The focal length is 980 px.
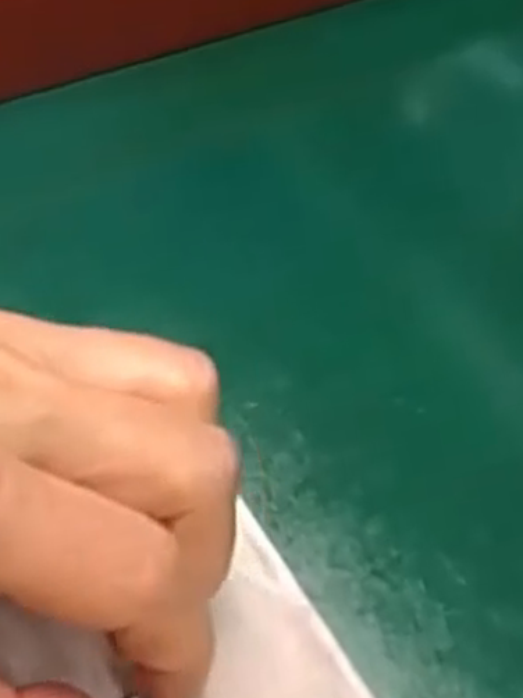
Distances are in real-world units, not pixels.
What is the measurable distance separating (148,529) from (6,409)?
0.029m

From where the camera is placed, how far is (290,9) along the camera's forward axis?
1.034 ft

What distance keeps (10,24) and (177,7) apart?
5.1 centimetres

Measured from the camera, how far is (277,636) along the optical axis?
210 mm

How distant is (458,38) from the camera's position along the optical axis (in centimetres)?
33.8

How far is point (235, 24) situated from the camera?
31.1 cm

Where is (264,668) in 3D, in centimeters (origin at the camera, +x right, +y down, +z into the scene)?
(0.1, 6.4, 20.7)

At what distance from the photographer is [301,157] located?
52.6 centimetres

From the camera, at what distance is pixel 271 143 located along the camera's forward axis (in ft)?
1.713

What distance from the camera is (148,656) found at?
0.165 meters

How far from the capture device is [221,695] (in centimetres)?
20.5

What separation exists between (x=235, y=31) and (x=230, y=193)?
0.229 meters

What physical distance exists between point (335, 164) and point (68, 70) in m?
0.250

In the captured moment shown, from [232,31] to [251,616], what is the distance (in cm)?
18.8

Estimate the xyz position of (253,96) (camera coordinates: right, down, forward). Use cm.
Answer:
(-0.3, -8.8, 33.4)

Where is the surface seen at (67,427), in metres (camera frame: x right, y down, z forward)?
(-0.031, 0.012, 0.161)

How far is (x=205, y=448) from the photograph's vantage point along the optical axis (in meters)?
0.172

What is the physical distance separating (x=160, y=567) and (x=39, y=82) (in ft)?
0.612
